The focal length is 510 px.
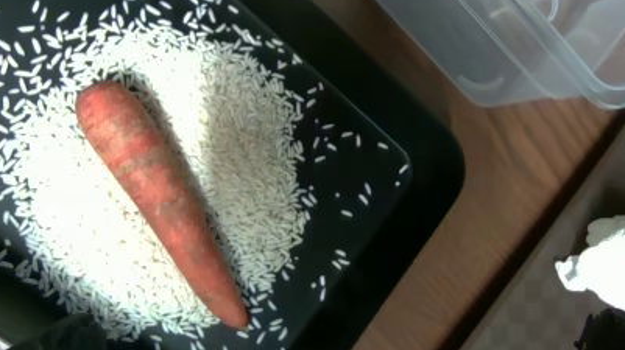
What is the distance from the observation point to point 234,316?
0.243m

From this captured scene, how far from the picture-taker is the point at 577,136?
32.0 centimetres

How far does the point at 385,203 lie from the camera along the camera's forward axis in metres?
0.280

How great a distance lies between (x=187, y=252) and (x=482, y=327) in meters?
0.175

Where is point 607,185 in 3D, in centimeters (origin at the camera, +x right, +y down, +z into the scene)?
(19.3, 0.7, 31.9)

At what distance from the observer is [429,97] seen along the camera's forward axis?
0.952 ft

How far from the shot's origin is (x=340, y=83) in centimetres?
26.8

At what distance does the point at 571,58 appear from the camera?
8.02 inches

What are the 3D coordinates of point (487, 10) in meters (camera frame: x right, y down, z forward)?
(0.077, -0.073, 0.216)

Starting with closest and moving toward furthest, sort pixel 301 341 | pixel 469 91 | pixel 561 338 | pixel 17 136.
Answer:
pixel 17 136 → pixel 301 341 → pixel 469 91 → pixel 561 338

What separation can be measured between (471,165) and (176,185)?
0.170 m

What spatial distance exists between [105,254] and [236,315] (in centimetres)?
6.7

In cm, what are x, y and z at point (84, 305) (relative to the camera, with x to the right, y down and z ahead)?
(-10.4, 6.0, 23.9)

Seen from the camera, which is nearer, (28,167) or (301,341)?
(28,167)

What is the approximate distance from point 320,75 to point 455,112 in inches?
3.40

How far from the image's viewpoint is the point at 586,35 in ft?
0.910

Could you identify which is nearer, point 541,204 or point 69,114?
point 69,114

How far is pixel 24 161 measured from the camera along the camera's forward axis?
233mm

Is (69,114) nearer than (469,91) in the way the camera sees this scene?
Yes

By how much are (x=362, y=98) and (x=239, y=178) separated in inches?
3.03

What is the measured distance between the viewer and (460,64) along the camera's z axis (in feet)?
0.891

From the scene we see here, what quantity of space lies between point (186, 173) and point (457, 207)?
155 millimetres

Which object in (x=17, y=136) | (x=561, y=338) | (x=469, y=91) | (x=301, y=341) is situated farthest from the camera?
(x=561, y=338)
